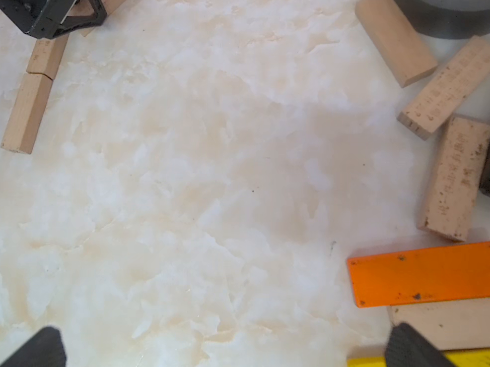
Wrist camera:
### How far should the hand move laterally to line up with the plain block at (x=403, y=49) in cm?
right 13.7 cm

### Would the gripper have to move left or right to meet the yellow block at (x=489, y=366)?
right

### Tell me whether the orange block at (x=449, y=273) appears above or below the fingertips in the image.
above

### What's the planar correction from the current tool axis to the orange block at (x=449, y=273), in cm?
right 14.0 cm / down 6.4 cm

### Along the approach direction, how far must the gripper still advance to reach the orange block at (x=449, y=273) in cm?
9.2 cm

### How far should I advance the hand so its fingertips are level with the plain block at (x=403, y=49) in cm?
19.7 cm

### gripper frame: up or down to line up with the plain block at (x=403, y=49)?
up

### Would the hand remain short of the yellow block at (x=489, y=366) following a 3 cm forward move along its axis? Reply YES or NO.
YES

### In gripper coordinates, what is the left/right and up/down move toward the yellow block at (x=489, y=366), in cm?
right 15.0 cm / down 9.5 cm

